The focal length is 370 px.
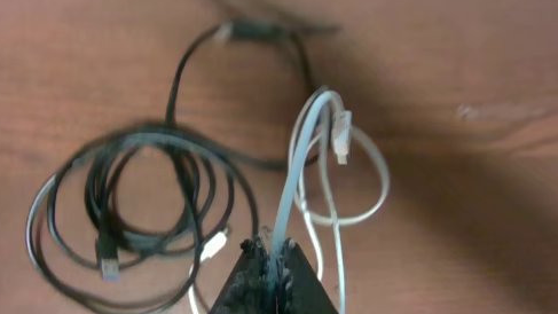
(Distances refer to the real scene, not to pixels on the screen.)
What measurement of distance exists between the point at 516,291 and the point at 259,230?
218 millimetres

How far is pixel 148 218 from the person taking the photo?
300 mm

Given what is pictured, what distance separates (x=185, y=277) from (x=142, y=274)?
3.3 cm

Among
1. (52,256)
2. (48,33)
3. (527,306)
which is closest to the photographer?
(52,256)

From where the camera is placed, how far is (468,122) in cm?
35.7

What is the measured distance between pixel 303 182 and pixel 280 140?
0.141ft

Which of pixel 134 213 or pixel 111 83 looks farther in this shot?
pixel 111 83

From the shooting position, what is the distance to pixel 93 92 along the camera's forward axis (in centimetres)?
32.5

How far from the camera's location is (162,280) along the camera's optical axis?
28.9 centimetres

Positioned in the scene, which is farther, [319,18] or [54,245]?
[319,18]

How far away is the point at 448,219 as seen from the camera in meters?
0.328

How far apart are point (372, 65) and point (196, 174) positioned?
0.198 meters

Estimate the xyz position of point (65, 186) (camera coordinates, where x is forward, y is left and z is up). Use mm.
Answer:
(300, 176, -24)

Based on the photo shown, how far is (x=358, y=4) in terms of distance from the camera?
0.382 meters

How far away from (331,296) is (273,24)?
25.4 centimetres

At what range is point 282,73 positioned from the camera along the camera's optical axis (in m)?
0.350

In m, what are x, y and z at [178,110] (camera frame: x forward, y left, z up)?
(0.329, 0.090, 0.042)

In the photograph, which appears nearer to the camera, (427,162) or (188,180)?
(188,180)

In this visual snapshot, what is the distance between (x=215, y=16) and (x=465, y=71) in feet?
0.834

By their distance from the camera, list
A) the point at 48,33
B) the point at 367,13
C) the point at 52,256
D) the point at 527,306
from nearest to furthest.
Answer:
the point at 52,256 < the point at 527,306 < the point at 48,33 < the point at 367,13

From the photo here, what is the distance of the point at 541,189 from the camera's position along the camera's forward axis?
345mm

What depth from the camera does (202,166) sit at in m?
0.317

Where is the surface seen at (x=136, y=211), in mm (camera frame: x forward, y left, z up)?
(301, 116, -44)
